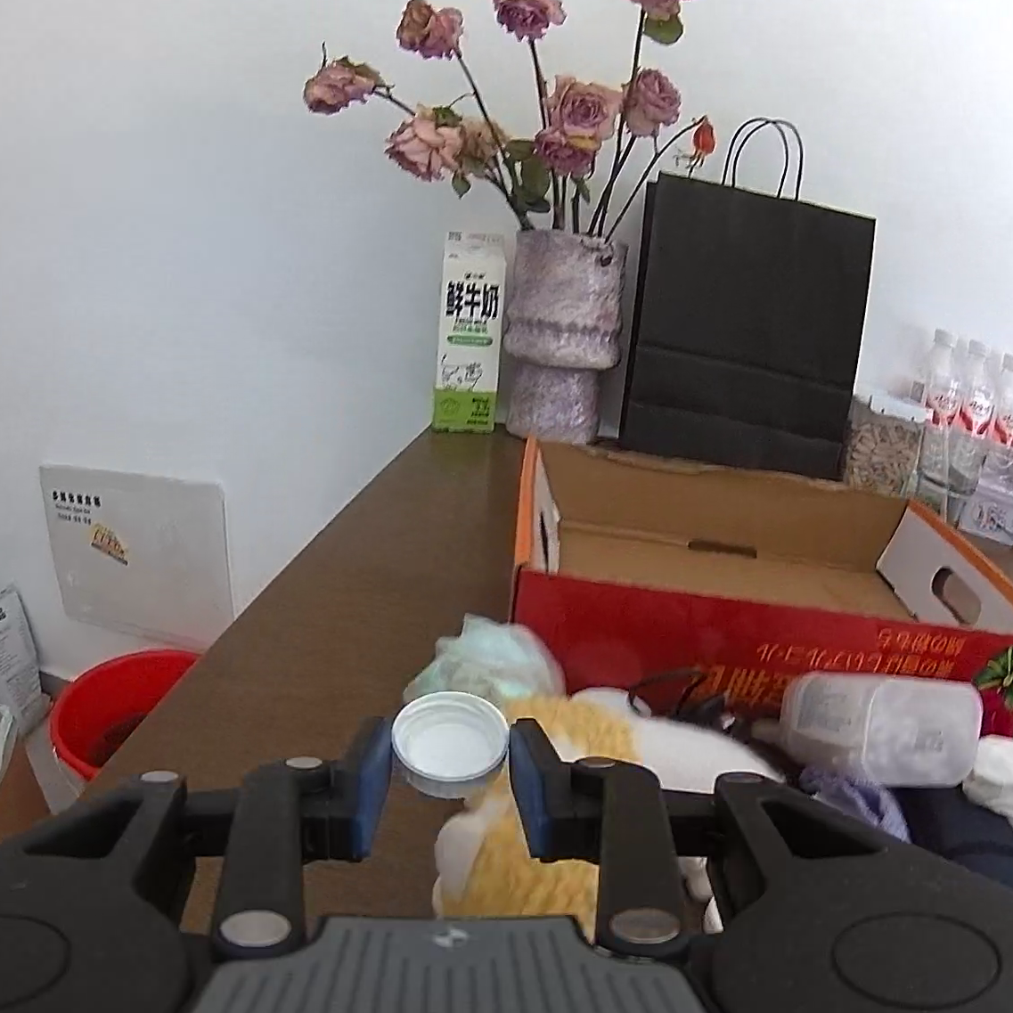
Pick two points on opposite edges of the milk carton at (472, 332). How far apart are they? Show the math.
Real size ~ 7.1 cm
Opposite edges: (439, 330), (500, 334)
Size in pixels = sqrt((500 - 439)**2 + (334 - 330)**2) = 61 px
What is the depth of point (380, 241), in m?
0.808
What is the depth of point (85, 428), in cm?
103.8
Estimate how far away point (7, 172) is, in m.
0.849
